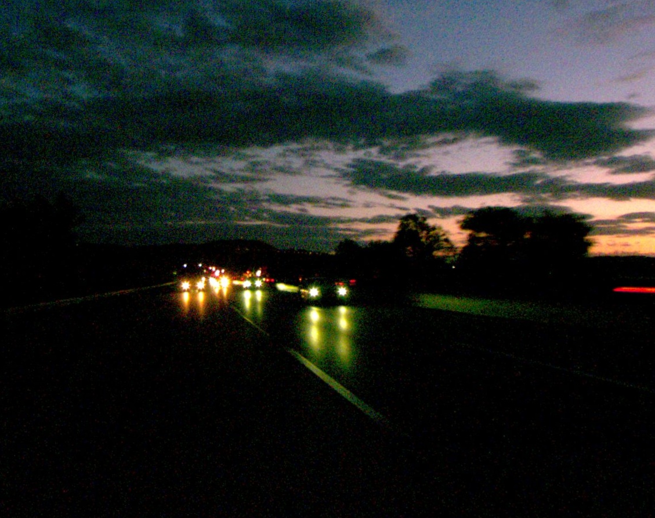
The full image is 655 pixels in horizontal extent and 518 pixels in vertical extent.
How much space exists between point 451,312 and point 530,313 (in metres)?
4.48

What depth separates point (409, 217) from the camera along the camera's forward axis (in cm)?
8336

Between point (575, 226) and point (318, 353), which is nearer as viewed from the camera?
point (318, 353)

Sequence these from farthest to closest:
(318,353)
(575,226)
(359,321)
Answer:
1. (575,226)
2. (359,321)
3. (318,353)

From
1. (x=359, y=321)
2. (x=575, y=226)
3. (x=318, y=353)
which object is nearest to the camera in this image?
(x=318, y=353)

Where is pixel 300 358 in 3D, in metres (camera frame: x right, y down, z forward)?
(-0.60, 1.99, 10.65)

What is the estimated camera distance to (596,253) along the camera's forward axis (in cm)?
5396

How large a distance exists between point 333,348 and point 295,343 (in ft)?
3.81

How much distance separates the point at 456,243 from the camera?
3144 inches

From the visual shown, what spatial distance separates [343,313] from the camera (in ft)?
73.8

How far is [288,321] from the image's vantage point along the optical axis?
19.2 meters

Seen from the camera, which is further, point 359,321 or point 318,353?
point 359,321

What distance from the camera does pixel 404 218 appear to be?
8497 cm

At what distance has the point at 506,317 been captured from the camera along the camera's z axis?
737 inches

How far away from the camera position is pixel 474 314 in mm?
20486

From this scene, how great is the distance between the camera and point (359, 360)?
1059cm

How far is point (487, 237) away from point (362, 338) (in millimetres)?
52488

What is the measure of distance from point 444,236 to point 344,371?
2829 inches

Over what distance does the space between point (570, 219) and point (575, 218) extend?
1.17 feet

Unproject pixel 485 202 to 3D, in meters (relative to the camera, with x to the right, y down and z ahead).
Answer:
(16.56, -6.03, 65.31)

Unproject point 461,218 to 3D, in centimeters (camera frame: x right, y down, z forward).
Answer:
(1430, -437, 6617)

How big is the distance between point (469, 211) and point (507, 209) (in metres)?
3.90
